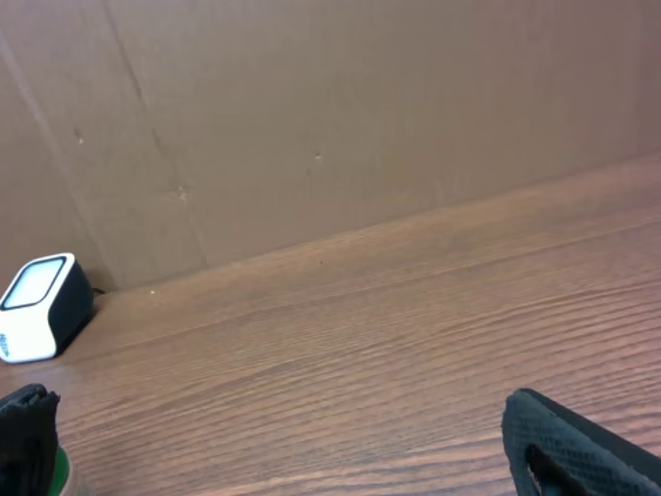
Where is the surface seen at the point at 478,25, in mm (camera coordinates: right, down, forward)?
(173, -262, 539)

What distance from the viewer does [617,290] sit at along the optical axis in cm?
39.3

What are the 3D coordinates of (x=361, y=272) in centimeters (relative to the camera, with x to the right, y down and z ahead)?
(3.4, 2.8, 52.0)

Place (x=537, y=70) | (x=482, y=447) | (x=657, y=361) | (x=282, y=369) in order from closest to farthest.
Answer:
1. (x=482, y=447)
2. (x=657, y=361)
3. (x=282, y=369)
4. (x=537, y=70)

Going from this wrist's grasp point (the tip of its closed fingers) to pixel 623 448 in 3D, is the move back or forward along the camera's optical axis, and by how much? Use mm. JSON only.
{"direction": "back", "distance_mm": 23}

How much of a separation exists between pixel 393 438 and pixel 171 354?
0.850 feet

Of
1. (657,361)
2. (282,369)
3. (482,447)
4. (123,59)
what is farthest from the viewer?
(123,59)

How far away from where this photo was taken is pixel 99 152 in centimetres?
56.3

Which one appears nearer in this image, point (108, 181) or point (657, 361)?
point (657, 361)

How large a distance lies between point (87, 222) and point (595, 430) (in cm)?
65.5

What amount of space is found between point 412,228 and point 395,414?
0.309 metres

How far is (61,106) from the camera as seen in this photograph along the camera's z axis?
53.5cm

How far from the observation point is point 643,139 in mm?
615

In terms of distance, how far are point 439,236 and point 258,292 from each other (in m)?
0.230

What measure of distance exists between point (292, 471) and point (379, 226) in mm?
380

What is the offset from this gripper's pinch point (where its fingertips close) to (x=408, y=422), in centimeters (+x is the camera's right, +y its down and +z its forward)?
(6.2, 8.8, 22.4)

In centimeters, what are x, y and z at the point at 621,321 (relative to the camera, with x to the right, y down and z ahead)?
(22.1, 5.6, 35.9)

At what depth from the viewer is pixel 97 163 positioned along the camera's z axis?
0.569 m

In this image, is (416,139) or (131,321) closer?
(131,321)

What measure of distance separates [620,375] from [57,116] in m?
0.640

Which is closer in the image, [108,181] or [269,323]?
[269,323]

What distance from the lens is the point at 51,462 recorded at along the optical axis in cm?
8.8

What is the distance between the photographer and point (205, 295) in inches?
22.22

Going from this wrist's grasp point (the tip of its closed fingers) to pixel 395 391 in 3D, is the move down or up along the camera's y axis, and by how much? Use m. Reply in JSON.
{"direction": "down", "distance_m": 0.075}

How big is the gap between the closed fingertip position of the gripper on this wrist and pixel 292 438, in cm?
25.6

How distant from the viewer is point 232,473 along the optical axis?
0.311 metres

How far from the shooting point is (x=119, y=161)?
57.0cm
